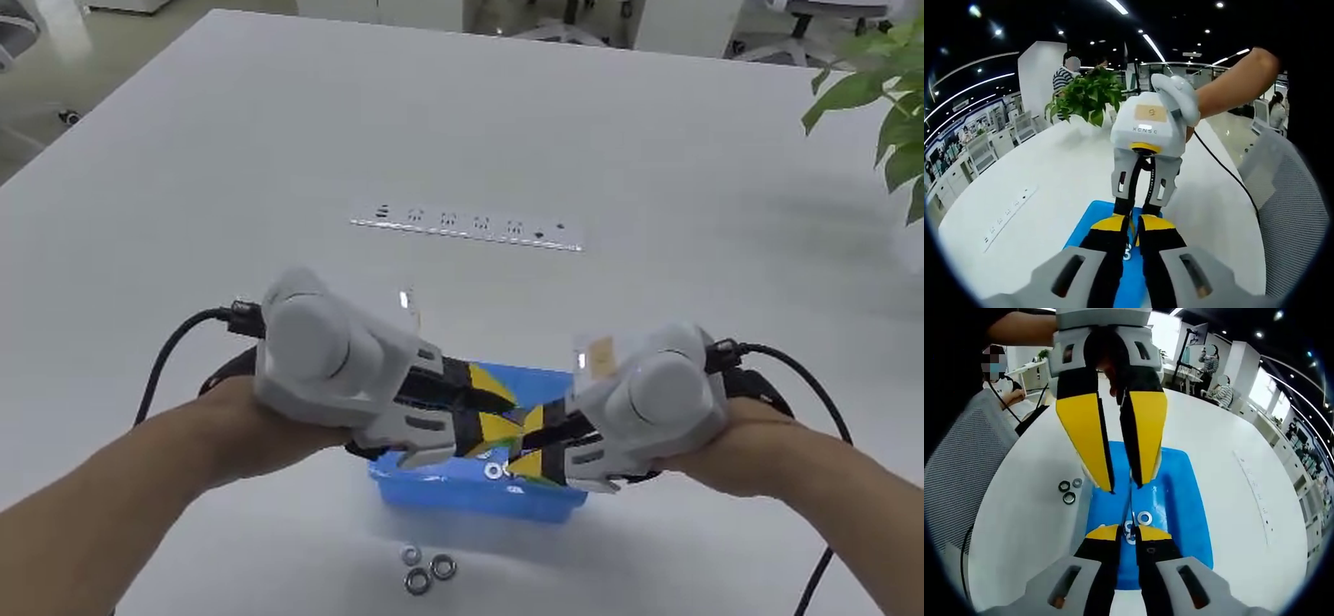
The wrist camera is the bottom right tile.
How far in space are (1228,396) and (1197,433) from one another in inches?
76.06

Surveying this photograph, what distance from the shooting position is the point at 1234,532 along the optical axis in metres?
0.16

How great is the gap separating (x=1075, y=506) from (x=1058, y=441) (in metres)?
0.14

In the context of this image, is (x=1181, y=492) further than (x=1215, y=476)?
No

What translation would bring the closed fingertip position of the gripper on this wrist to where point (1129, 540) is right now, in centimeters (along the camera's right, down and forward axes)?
(-0.6, 2.8, 1.6)

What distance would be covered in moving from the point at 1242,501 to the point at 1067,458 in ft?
1.17

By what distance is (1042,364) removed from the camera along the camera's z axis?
2001 millimetres

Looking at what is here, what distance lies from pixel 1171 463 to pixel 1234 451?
0.962 ft

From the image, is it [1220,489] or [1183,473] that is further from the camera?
[1220,489]

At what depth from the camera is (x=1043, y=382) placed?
7.724 feet

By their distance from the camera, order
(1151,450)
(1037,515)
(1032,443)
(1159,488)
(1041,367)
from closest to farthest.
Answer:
(1151,450), (1037,515), (1159,488), (1032,443), (1041,367)

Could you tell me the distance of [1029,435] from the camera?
239 mm

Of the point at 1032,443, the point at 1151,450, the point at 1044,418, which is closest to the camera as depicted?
the point at 1151,450

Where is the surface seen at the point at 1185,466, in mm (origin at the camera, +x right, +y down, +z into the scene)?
(78, 2, 179)

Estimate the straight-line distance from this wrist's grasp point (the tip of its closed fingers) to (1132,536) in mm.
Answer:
31

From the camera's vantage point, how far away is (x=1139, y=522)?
0.16 m

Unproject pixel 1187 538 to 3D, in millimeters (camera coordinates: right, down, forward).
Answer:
(69, 89, 135)

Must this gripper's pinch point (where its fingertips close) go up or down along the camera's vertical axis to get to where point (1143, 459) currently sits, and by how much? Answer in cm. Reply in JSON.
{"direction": "up", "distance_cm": 6.4}

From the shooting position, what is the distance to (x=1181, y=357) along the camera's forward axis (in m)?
1.26

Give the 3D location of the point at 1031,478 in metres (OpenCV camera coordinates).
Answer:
(-0.160, 0.022, 0.176)

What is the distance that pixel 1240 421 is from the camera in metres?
0.58

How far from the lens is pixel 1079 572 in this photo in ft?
0.14

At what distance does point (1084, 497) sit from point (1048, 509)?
0.179ft

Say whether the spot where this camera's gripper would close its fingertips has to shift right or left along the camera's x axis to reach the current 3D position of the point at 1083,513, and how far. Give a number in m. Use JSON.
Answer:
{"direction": "left", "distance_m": 0.065}

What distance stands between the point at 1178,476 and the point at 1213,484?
3.86 inches

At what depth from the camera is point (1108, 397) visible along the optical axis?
411mm
